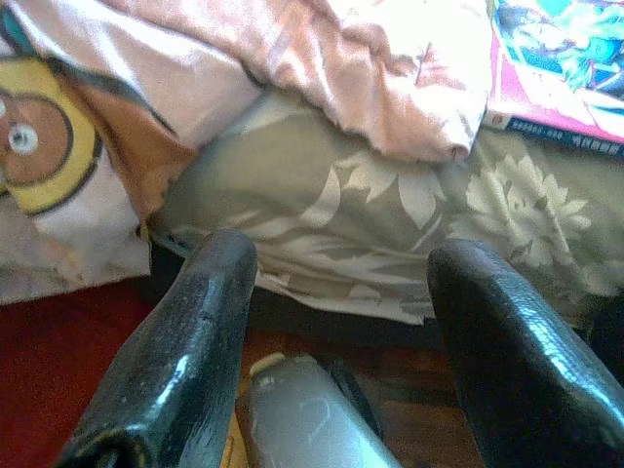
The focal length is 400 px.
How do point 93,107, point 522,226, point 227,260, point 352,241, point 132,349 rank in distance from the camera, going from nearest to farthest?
point 132,349 → point 227,260 → point 93,107 → point 522,226 → point 352,241

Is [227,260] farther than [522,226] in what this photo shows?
No

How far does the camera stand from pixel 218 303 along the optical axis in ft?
0.222

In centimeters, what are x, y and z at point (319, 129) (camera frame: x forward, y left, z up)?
(28.9, -0.6, 7.7)

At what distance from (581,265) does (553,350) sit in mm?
299

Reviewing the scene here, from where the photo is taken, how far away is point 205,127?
0.933ft

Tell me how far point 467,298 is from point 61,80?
0.273m

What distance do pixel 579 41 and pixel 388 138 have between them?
183 mm

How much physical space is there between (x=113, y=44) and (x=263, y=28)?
0.096 m

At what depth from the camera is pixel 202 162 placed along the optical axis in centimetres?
32.7

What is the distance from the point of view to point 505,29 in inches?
11.84

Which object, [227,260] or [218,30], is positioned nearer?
[227,260]

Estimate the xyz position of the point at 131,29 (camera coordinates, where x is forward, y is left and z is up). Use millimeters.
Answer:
(246, 114, 129)

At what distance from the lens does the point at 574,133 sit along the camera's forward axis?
0.262 metres

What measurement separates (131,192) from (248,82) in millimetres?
125

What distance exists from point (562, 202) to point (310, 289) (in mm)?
262

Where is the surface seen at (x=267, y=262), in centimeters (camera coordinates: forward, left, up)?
(42.5, 4.8, -3.1)

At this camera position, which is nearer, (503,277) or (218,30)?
(503,277)

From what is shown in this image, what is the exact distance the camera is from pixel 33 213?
0.272m

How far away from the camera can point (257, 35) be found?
0.871ft

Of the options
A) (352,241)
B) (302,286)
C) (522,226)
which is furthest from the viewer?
(302,286)

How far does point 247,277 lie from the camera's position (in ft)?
0.298

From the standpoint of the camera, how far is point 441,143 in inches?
10.18
